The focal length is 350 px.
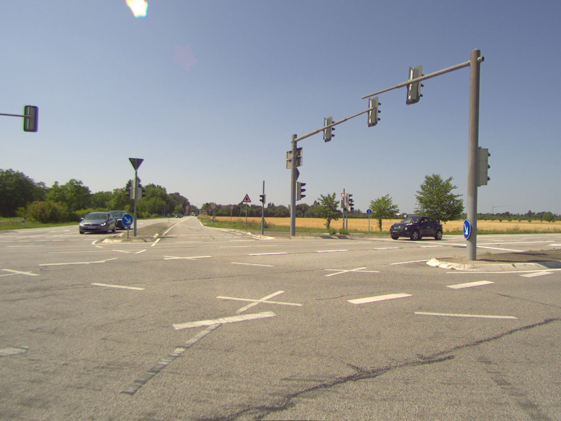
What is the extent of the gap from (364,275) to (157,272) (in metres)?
4.75

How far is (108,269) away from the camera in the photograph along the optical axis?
8262mm

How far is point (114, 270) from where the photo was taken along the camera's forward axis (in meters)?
8.13

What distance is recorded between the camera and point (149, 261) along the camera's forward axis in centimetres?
940

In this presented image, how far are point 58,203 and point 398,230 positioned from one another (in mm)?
58018

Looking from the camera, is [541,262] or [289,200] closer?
[541,262]

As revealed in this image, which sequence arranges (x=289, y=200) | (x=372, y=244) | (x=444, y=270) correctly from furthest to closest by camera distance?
(x=289, y=200), (x=372, y=244), (x=444, y=270)

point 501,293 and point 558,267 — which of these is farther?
point 558,267

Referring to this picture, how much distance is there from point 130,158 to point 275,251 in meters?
13.5

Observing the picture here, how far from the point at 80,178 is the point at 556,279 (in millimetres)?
72853

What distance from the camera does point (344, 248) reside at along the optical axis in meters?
13.5

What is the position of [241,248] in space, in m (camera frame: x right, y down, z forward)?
(-1.46, 1.38, 12.91)

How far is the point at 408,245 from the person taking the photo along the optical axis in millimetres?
15574

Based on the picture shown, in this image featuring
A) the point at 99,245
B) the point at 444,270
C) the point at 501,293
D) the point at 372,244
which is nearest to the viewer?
the point at 501,293

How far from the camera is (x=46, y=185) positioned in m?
61.3

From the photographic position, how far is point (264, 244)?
1499 centimetres

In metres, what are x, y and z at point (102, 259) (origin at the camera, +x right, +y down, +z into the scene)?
(-4.91, 1.31, 9.69)

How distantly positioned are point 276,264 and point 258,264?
560mm

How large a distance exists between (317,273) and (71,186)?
6831 cm

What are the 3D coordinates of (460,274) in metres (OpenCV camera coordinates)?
(4.46, 1.52, 8.38)

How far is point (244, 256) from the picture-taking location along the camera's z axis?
1067cm

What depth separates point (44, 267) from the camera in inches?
326
